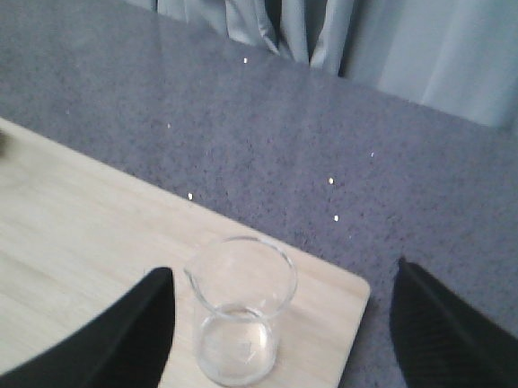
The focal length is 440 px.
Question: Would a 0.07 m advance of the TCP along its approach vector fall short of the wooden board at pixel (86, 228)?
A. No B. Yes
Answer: B

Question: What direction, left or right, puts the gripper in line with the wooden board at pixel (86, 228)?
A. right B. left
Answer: B

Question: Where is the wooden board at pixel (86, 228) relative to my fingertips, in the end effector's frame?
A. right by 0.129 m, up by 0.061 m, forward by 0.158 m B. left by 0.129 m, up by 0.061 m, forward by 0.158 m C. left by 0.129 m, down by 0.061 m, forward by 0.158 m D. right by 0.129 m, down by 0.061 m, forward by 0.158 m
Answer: C

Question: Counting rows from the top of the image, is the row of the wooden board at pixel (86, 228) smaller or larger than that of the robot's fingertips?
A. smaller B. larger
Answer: A

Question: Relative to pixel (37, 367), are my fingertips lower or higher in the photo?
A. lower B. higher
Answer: B

